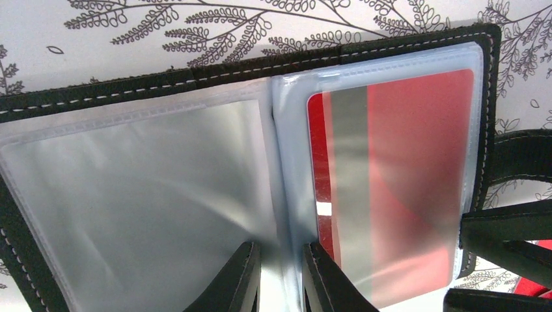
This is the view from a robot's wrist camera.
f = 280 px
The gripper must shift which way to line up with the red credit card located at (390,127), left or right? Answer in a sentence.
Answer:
For alignment with the red credit card located at (390,127), the direction of travel is right.
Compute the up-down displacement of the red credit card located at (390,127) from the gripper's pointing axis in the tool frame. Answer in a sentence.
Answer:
In the eye-in-hand camera, the up/down gap between the gripper's aim and the red credit card located at (390,127) is 4.3 centimeters up.
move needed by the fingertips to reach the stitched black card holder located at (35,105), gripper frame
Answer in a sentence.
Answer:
The arm brings its fingertips to the stitched black card holder located at (35,105) by translating the gripper 6.2 centimeters left, 5.3 centimeters up and 0.5 centimeters back.
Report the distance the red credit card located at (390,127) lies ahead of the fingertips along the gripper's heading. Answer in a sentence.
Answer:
The forward offset of the red credit card located at (390,127) from the gripper's fingertips along the gripper's axis is 1.0 centimeters.
